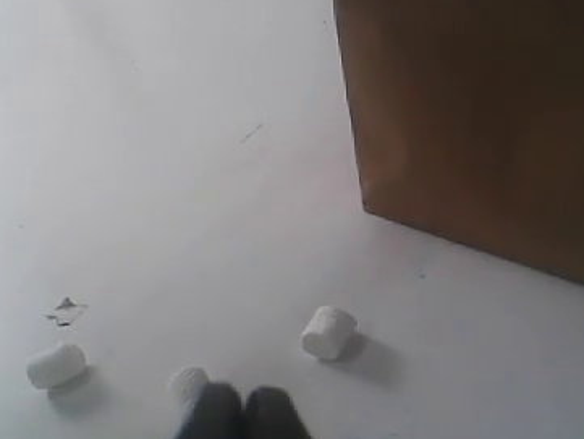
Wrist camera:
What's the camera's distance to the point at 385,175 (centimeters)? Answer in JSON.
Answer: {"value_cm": 51.1}
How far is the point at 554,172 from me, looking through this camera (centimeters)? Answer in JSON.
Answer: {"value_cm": 42.1}
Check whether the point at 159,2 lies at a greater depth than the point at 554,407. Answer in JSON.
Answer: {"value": true}
